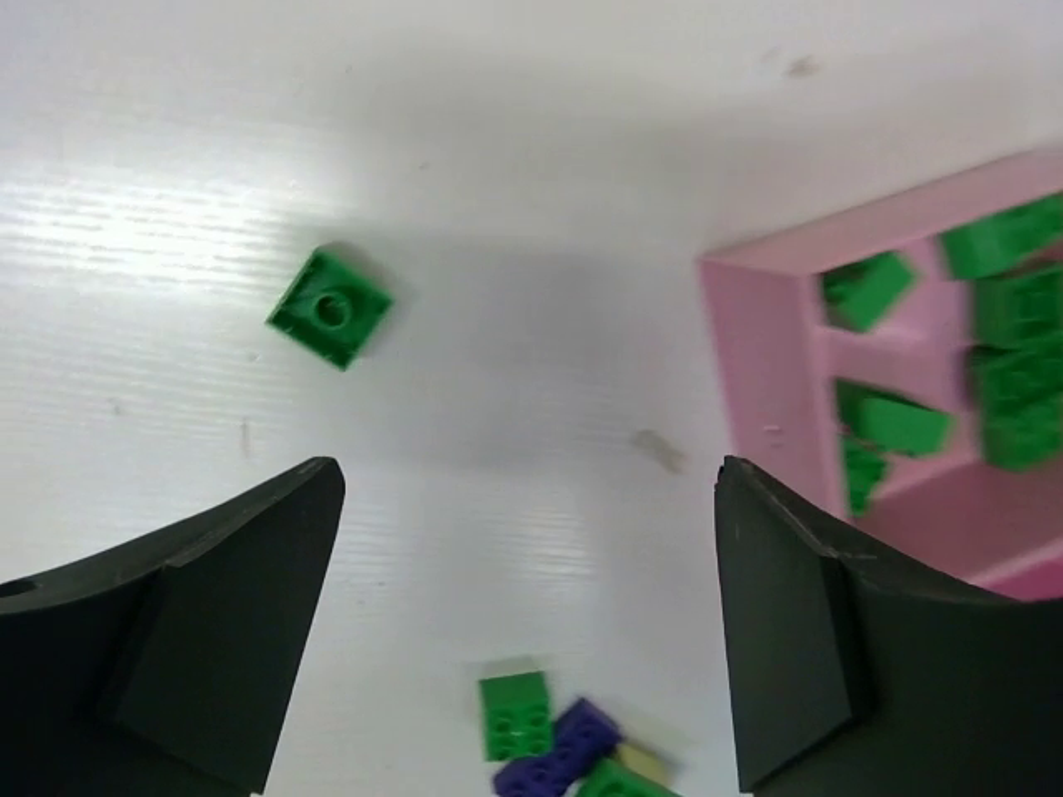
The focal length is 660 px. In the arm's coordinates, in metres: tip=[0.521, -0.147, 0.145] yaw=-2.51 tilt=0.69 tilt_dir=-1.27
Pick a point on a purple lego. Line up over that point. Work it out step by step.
Purple lego: pixel (585, 731)
Going straight down, the gripper lands at: (442, 377)
Error right in the picture ~ 0.065 m
Error up in the picture ~ -0.179 m
Picture right, in the arm's axes = (cos(yaw), sin(yaw)) = (cos(-2.51), sin(-2.51)) = (-0.807, -0.590)
Picture up, in the arm's axes = (-sin(yaw), cos(yaw)) = (0.590, -0.807)
Move = error right * picture right + error up * picture up = 0.065 * (-0.807, -0.590) + (-0.179) * (0.590, -0.807) = (-0.158, 0.106) m
Goal = tip + move = (0.521, -0.147) + (-0.158, 0.106) = (0.363, -0.041) m
Distance to move = sqrt((-0.158)**2 + 0.106**2) = 0.190 m
Lined up before moving (within 0.02 m)? 0.190 >= 0.02, so no
